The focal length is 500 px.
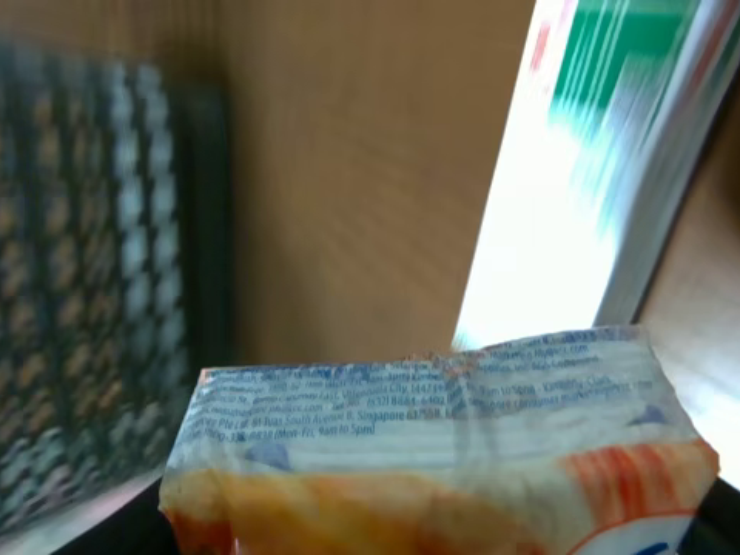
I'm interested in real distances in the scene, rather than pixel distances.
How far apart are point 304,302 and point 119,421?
0.648ft

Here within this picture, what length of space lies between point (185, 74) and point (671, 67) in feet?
1.411

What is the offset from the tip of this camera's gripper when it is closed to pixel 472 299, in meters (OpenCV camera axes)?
(0.027, -0.027, 0.076)

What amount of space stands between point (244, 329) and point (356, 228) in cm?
19.6

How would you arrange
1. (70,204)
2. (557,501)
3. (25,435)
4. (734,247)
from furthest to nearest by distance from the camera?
(25,435)
(70,204)
(734,247)
(557,501)

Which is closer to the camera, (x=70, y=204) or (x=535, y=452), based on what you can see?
(x=535, y=452)

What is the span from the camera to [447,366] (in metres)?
0.079

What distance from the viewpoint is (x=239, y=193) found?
1.285 ft

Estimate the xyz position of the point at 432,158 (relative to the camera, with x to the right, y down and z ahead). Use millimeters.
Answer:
(27, -51, 214)

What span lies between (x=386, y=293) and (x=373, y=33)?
0.410 ft

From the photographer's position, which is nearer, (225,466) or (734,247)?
(225,466)

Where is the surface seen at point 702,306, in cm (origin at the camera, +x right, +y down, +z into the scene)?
(9.3, 0.8, 13.2)

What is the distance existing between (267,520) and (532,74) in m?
0.128

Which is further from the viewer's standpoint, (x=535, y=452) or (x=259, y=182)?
(x=259, y=182)

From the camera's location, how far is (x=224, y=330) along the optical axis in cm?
44.7

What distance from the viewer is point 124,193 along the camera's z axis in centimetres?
35.4

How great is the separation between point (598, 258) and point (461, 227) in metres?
0.084

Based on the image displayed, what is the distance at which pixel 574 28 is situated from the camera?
127 mm

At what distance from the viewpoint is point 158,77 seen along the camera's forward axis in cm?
36.3

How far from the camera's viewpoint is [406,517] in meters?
0.064

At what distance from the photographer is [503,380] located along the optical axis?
2.98 inches

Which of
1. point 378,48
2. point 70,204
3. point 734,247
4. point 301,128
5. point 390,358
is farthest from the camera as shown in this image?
point 70,204

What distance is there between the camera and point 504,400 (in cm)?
7.3

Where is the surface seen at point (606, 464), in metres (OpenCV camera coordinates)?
(0.031, 0.025, 0.063)

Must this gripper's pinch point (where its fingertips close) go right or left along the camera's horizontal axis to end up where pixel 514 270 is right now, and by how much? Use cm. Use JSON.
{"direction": "right", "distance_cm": 3.7}

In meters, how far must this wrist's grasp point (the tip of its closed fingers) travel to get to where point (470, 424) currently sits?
0.029

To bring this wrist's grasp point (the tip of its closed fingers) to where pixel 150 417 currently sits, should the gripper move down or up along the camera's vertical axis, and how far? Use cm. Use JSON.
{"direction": "down", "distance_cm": 8.0}
